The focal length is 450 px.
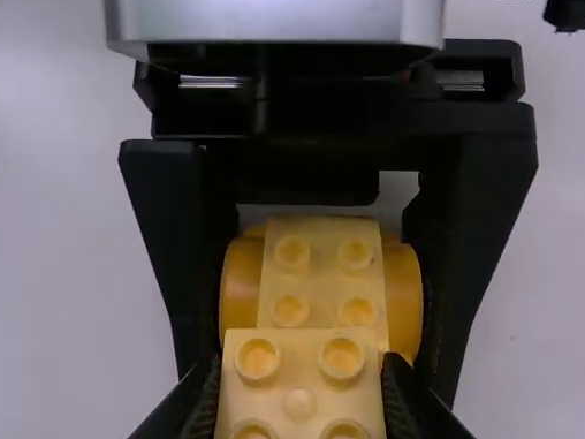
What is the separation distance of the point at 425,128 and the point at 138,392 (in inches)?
4.43

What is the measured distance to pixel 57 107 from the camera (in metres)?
0.219

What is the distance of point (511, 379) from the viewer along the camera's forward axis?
13.9cm

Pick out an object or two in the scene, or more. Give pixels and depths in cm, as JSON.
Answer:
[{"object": "yellow block", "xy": [298, 400], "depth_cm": 8.9}]

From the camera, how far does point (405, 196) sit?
0.182 metres

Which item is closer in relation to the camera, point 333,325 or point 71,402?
point 333,325

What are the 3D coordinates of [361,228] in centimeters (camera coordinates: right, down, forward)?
(1.8, 0.2, 11.7)

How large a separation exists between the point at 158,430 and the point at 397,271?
71 mm

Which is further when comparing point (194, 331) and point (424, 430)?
point (194, 331)

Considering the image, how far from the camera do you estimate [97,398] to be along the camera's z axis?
0.137 m

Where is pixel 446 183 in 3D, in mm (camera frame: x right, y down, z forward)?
(36, -8, 106)

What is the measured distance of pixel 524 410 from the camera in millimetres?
133

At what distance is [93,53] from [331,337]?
222 millimetres

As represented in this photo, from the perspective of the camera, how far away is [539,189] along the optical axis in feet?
0.608

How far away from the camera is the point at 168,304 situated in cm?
11.1

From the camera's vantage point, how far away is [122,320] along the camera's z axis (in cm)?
15.2

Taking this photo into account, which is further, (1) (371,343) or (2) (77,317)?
(2) (77,317)

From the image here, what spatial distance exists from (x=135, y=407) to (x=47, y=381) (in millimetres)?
30
